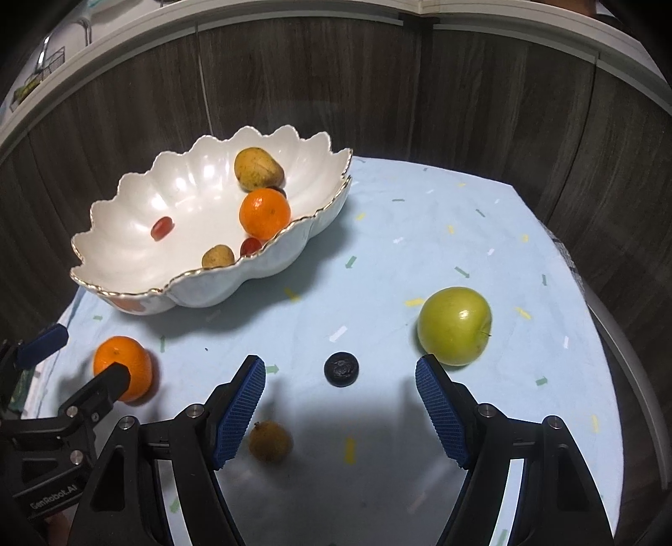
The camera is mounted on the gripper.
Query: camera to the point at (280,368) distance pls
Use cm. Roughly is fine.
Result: Looks like 16 cm.
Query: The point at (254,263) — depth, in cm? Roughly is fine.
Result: 14 cm, roughly.
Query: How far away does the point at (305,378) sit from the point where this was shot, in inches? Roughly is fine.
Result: Roughly 6 in.
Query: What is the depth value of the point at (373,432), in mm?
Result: Around 129 mm.
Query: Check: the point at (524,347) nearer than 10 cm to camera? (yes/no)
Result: no
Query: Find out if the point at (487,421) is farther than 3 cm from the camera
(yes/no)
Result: yes
